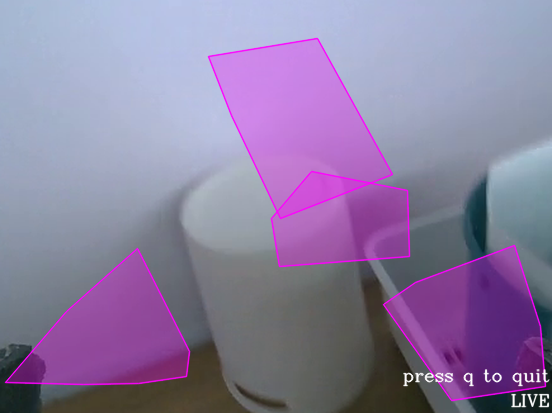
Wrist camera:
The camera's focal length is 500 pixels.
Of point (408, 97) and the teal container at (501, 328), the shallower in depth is the teal container at (501, 328).
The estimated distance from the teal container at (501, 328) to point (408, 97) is 38.2 cm.
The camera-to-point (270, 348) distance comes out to 57.8 cm.
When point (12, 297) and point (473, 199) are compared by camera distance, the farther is point (12, 297).
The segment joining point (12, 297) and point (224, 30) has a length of 44.7 cm.
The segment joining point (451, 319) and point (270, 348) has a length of 29.6 cm.
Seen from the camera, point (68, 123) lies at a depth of 56.5 cm.
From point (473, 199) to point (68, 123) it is 44.3 cm.
